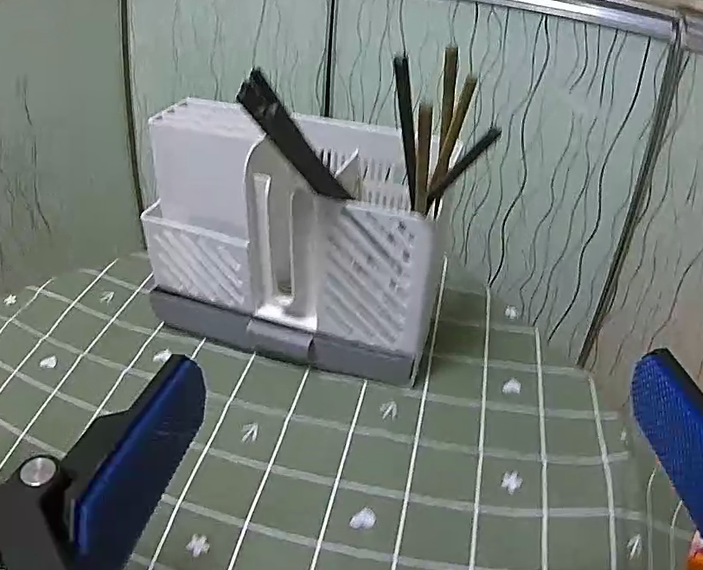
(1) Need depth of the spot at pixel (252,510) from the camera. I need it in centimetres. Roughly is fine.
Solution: roughly 33cm
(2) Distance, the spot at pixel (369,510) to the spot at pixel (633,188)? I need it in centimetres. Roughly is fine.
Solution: roughly 51cm
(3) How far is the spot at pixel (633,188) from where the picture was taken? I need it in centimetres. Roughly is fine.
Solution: roughly 59cm
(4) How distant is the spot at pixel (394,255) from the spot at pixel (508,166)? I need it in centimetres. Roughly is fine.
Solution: roughly 38cm
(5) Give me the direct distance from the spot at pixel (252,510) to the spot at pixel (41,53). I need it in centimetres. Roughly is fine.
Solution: roughly 79cm
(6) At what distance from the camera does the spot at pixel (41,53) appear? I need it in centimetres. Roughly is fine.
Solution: roughly 72cm
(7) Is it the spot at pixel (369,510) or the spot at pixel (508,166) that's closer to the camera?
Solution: the spot at pixel (369,510)
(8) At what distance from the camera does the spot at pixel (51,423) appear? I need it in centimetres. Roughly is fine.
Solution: roughly 37cm
